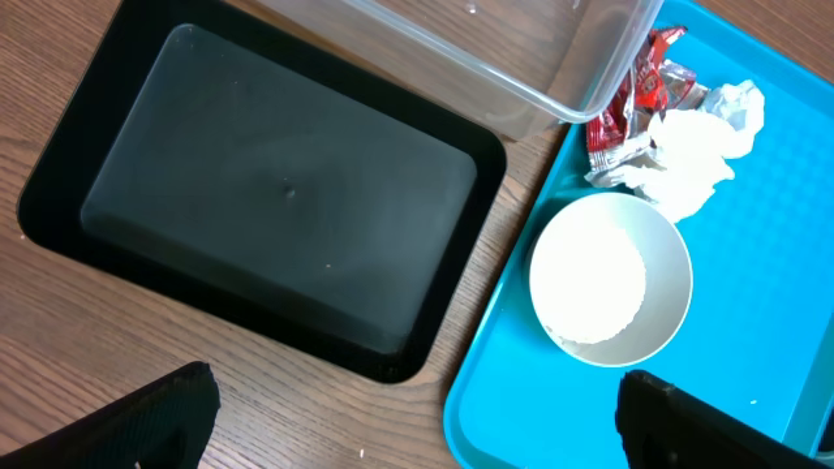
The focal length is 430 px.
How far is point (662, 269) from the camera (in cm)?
31.6
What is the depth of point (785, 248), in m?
0.361
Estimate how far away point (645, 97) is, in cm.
31.4
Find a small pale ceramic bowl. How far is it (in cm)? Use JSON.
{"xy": [609, 210], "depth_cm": 31.7}
